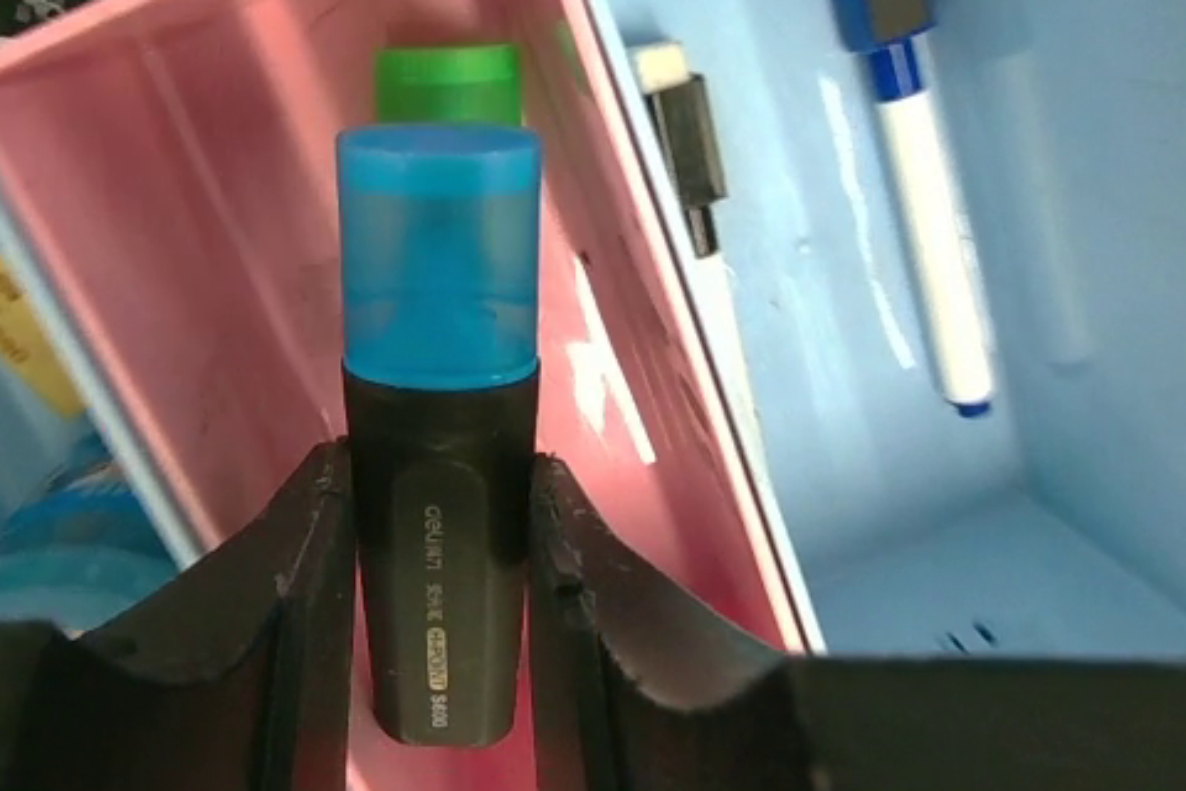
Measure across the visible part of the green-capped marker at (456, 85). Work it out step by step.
Actual size ≈ 2.6 cm
Edge pixels: (374, 85), (520, 85)
Size in the image = 520 - 374 = 146 px
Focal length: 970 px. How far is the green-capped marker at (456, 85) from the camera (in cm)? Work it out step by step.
Depth = focal length × actual size / size in the image = 970 × 2.6 / 146 = 17.3 cm
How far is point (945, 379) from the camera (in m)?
0.205
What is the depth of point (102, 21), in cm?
11.3
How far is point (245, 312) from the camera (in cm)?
18.2
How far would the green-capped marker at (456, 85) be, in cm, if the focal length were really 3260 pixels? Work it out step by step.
Depth = focal length × actual size / size in the image = 3260 × 2.6 / 146 = 58.1 cm
